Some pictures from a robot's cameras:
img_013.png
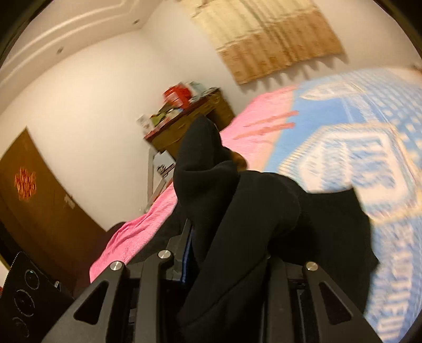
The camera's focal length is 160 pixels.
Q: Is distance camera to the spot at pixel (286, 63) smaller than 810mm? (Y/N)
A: N
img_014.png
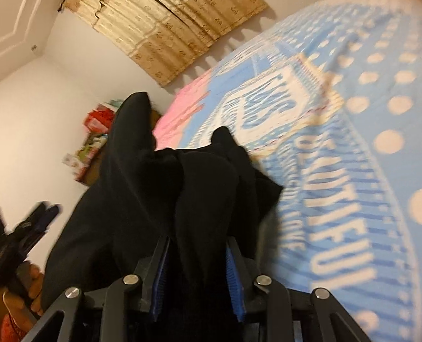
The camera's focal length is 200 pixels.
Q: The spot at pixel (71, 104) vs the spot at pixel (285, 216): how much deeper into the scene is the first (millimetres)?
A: 1760mm
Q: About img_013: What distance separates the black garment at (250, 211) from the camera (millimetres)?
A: 85mm
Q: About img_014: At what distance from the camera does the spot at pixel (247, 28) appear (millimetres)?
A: 1457mm
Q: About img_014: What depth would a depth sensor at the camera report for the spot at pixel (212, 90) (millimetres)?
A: 611mm
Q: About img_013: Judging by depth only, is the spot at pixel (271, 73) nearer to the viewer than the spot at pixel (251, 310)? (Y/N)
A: N
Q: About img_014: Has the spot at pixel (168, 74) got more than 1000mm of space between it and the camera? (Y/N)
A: Y
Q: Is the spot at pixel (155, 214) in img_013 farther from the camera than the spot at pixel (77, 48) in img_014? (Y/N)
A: N
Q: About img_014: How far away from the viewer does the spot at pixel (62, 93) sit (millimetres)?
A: 1866mm
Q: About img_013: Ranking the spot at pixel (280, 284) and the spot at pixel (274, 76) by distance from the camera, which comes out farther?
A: the spot at pixel (274, 76)
